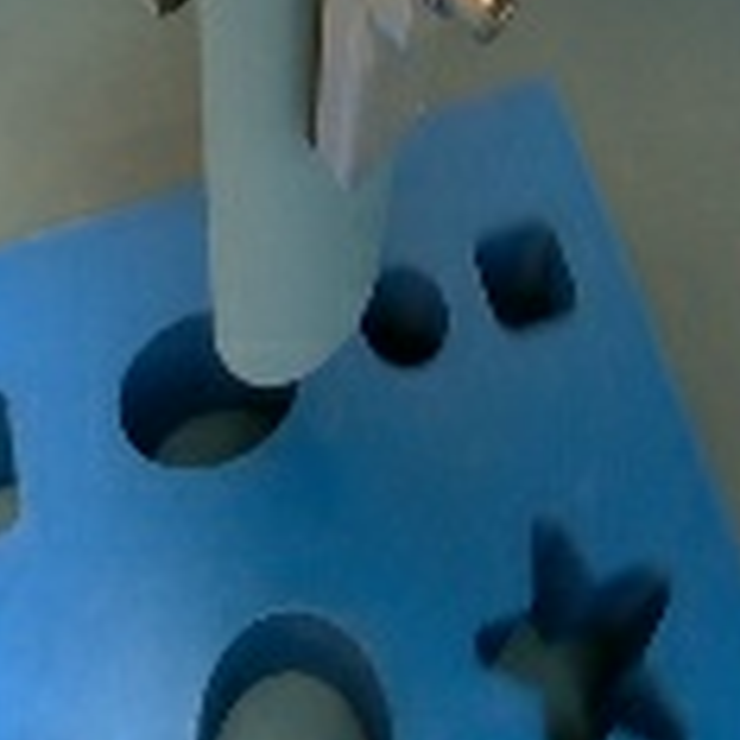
What depth would a depth sensor at the camera report for pixel (x=458, y=388)? Measure in inches.
Approximately 9.9 inches.
Could you work out the distance between pixel (x=275, y=616) and pixel (x=458, y=388)? Measure in inches.
Approximately 2.4 inches.
Pixel (x=660, y=205) is how far from pixel (x=135, y=452)? Measure in inches.
Approximately 7.1 inches.
i need the depth for pixel (x=275, y=616)
Measure in inches.
Approximately 9.1 inches.
